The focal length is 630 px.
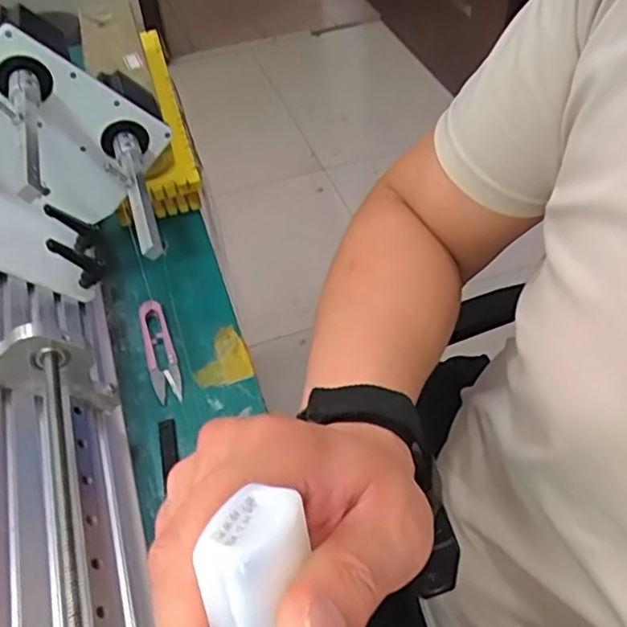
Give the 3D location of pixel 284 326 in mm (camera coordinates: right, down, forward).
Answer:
(-62, 28, 1326)

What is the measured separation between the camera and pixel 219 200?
142.0 centimetres

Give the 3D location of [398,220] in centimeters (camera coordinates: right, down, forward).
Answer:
(5.2, -5.7, 39.0)

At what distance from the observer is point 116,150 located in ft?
1.58

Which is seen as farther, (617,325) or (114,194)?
(114,194)

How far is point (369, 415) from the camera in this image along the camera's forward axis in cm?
27.5

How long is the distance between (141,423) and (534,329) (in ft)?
0.94

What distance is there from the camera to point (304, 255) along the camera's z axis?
1.43m

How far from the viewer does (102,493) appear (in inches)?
14.10

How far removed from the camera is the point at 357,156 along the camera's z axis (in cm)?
166.8

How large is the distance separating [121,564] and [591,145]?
0.31 metres

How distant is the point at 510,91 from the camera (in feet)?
1.03

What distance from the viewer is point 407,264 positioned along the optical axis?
36.7cm

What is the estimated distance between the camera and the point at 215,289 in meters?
0.55

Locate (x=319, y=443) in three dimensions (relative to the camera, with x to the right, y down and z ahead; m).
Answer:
(0.002, 0.040, 0.196)

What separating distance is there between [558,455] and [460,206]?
0.537ft

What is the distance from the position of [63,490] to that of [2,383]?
98 millimetres

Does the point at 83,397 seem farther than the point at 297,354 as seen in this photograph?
No

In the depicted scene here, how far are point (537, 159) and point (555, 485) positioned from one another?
15.9cm

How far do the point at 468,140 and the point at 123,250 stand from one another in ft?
1.16

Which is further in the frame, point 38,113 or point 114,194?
point 114,194

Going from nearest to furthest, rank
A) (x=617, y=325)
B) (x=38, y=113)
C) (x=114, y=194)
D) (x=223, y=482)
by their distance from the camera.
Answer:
(x=223, y=482) < (x=617, y=325) < (x=38, y=113) < (x=114, y=194)

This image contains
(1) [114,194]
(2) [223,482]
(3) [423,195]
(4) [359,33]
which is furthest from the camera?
(4) [359,33]
